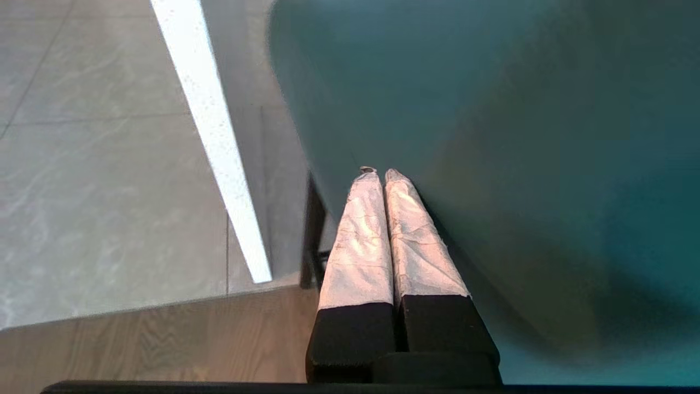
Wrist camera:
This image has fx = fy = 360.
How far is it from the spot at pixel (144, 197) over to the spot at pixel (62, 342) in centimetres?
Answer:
37.8
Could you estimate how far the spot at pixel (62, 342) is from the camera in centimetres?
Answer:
71.5
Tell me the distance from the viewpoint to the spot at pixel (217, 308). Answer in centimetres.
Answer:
78.4
